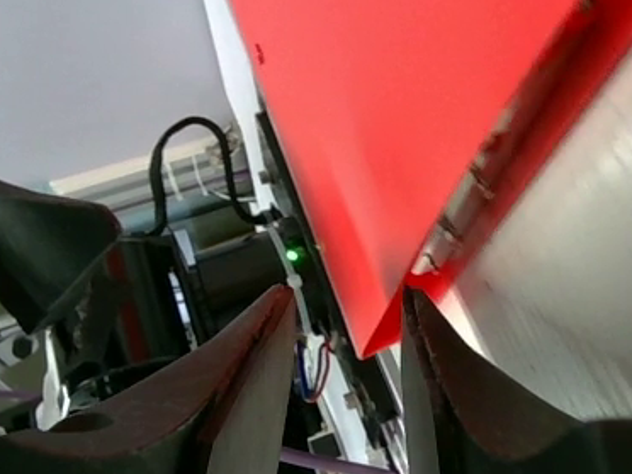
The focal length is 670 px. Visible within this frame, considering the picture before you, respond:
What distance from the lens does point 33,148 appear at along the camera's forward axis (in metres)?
0.658

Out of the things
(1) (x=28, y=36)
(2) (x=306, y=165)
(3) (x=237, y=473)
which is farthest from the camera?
(1) (x=28, y=36)

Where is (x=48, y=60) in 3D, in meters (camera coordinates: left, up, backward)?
(0.225, 0.150, -0.580)

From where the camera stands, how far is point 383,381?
1.013ft

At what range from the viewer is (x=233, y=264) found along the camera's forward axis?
360 millimetres

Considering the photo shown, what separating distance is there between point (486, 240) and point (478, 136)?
3.3cm

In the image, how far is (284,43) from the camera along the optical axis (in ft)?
0.684

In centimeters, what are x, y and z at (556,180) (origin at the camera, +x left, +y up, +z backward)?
(-3.6, 0.8, -9.7)

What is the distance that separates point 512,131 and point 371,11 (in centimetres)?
4.7

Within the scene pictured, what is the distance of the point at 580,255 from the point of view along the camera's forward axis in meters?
0.098

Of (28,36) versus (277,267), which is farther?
(28,36)

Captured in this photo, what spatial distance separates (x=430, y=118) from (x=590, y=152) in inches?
1.52

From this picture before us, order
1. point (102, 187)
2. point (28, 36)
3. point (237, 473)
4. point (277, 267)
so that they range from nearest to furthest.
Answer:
point (237, 473)
point (277, 267)
point (28, 36)
point (102, 187)

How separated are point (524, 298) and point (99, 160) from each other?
639 millimetres

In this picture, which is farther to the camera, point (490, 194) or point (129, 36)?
point (129, 36)

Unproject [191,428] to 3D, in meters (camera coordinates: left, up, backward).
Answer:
(0.013, -0.021, -0.074)

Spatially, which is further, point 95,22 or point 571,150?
point 95,22

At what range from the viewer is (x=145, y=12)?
56.9cm

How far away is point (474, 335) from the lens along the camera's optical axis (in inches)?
6.23

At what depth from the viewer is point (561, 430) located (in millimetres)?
70

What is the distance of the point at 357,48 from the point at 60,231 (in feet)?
0.480

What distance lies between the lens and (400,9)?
0.120 m

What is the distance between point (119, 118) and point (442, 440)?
2.084 ft
